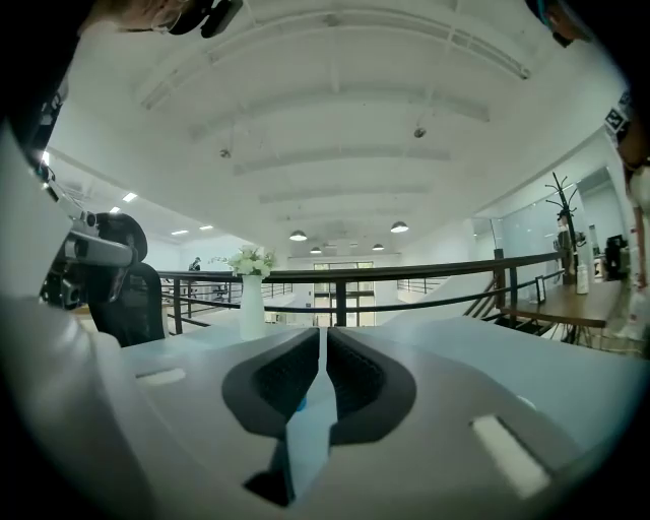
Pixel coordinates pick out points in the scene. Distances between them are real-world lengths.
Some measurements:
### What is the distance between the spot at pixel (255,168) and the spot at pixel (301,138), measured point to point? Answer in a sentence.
The estimated distance from the spot at pixel (301,138) to the spot at pixel (255,168) is 1.57 meters.

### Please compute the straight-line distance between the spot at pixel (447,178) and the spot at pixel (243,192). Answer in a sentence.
The distance separating the spot at pixel (447,178) and the spot at pixel (243,192) is roughly 6.34 meters.

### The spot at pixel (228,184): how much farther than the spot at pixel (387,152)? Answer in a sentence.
Compared with the spot at pixel (387,152), the spot at pixel (228,184) is farther from the lens by 0.68 meters.

